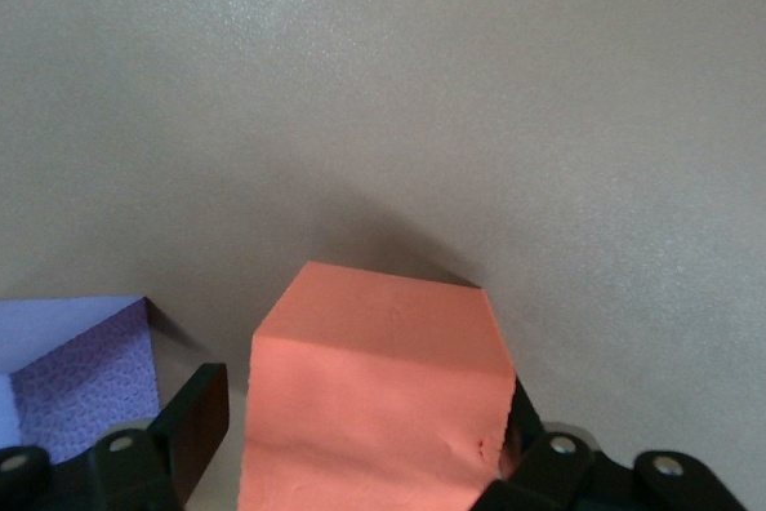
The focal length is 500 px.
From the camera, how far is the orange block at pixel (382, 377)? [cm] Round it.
12
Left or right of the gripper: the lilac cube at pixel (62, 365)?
left
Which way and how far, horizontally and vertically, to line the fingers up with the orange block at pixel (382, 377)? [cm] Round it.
right: 1 / up: 3
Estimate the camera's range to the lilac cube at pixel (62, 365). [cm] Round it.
14
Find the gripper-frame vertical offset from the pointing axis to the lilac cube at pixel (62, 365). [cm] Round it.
up: 2
